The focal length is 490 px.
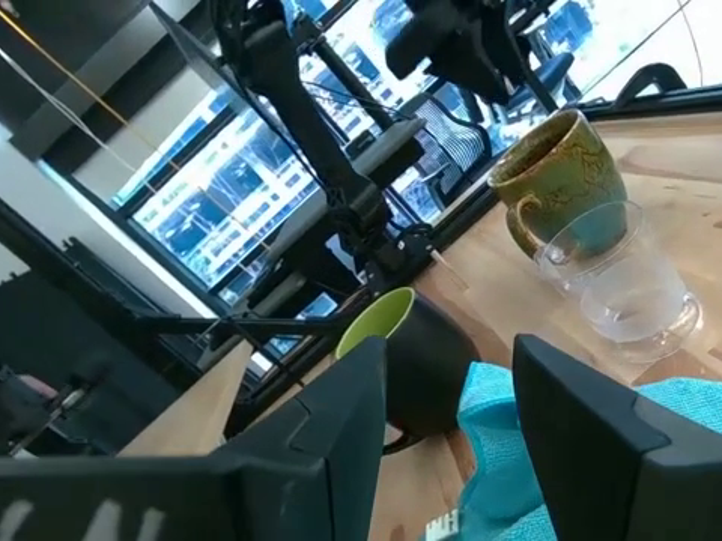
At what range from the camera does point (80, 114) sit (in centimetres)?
364.9

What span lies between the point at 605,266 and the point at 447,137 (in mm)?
3092

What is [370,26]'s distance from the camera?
347.2cm

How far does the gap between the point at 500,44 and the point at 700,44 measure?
3.63 metres

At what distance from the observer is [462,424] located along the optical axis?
0.938 feet

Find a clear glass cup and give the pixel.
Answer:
[626,286]

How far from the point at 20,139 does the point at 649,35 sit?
450.4 centimetres

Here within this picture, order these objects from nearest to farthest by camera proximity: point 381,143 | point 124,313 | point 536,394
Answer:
1. point 536,394
2. point 124,313
3. point 381,143

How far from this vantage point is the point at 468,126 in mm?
3354

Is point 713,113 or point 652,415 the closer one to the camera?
point 652,415

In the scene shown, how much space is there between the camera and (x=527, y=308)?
1.490 ft

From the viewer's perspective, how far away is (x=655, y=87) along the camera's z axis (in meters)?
0.60

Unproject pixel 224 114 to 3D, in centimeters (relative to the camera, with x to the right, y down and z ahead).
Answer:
(-95.5, -110.9, 357.9)

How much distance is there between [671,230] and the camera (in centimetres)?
38.1

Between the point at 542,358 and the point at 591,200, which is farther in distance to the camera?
the point at 591,200

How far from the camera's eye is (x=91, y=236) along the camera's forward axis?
12.184ft

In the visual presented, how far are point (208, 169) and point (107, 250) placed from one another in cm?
95.0

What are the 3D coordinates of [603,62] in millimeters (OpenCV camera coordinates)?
(1729, -1485, 3295)
